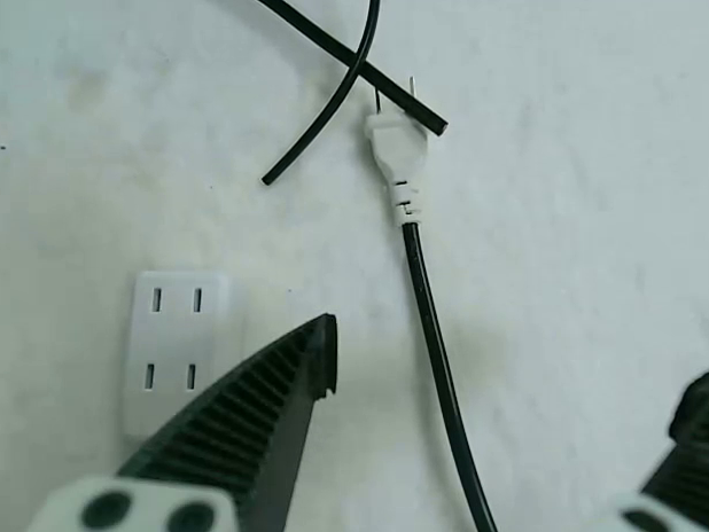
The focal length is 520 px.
depth to the spot at (643, 146) = 18.3 cm
measured distance the white outlet block near (173, 349) to the spot at (31, 112) = 11.9 cm
farther of the spot at (170, 373) and the spot at (454, 125) = the spot at (454, 125)
camera depth of the white outlet block near (173, 349) = 14.8 cm
the spot at (509, 326) distance to camera = 16.8 cm
depth to the spot at (163, 341) = 14.9 cm
